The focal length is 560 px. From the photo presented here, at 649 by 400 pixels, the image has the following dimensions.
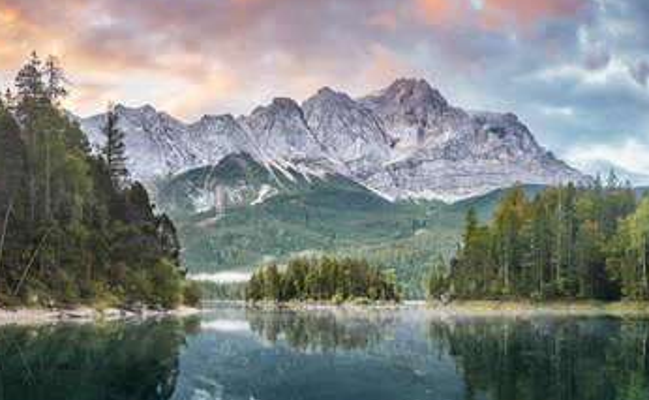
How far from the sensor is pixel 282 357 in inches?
1448

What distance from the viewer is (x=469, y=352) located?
37282mm

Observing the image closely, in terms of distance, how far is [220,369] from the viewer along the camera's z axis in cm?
3149

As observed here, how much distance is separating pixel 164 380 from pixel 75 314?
54167 mm

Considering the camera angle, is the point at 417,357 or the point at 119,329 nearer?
the point at 417,357

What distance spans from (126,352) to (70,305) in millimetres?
44950

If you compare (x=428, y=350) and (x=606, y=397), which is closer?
(x=606, y=397)

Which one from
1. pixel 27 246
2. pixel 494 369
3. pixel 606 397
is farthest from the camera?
pixel 27 246

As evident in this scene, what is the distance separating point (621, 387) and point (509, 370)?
6.55 meters

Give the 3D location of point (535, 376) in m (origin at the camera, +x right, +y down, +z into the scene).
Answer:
(10.22, 8.59, 25.79)

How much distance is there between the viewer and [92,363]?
1178 inches

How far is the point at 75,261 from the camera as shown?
79.6m

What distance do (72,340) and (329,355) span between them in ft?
66.0

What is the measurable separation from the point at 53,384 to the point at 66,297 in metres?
57.6

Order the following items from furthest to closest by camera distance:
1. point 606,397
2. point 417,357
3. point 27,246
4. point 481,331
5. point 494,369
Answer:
point 27,246 → point 481,331 → point 417,357 → point 494,369 → point 606,397

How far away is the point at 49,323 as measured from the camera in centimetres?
6369

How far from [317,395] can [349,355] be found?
14.3 metres

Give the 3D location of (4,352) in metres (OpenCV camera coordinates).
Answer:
(-19.00, 9.20, 33.00)

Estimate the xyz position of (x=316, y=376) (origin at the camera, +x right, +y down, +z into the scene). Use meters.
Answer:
(-0.41, 9.42, 28.63)

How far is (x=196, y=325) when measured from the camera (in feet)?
242

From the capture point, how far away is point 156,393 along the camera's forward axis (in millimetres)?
22771

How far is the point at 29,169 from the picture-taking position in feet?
260

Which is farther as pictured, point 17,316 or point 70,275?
point 70,275
